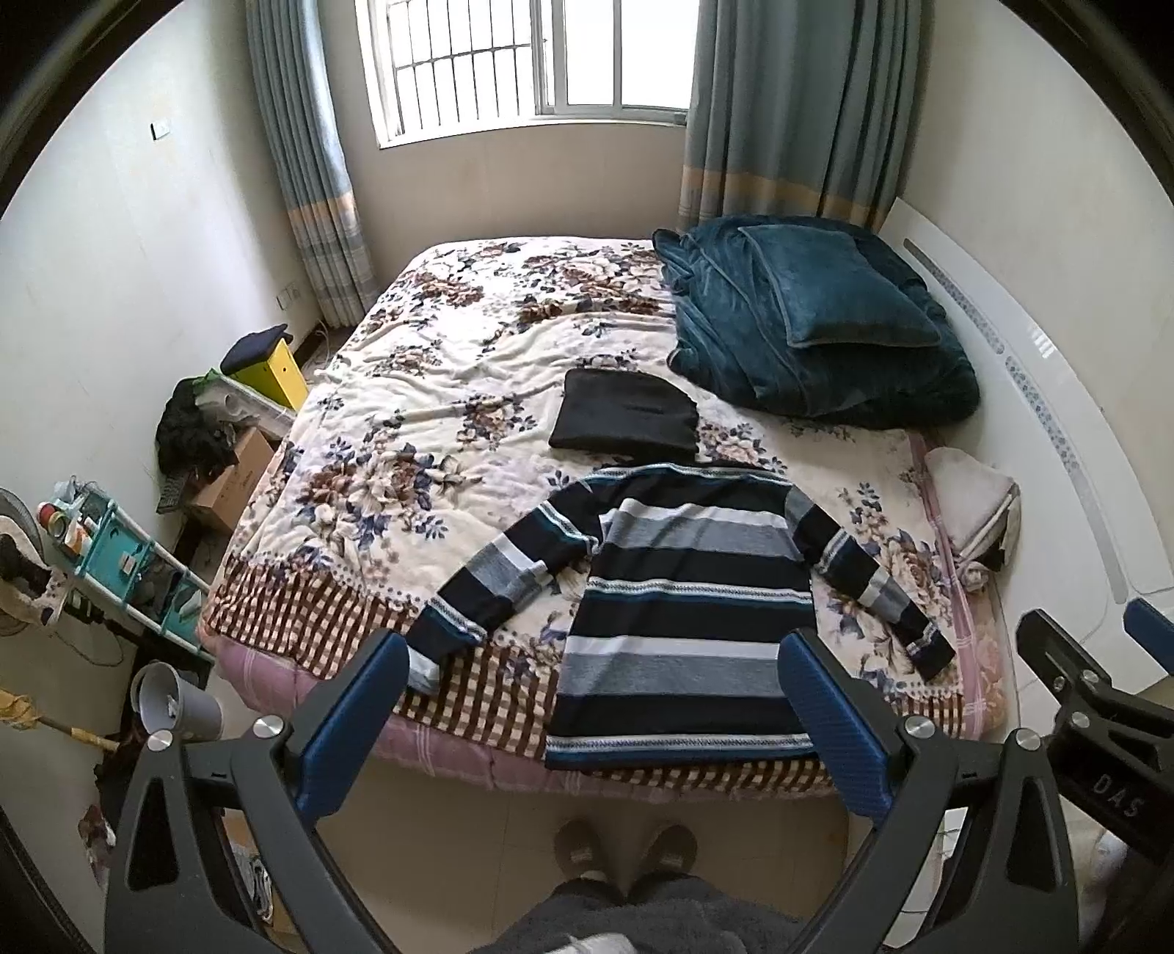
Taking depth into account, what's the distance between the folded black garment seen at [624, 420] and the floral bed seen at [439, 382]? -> 478 mm
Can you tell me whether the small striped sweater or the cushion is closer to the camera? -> The small striped sweater
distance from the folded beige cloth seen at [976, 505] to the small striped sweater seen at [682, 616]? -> 753 mm
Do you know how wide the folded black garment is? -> 297 mm
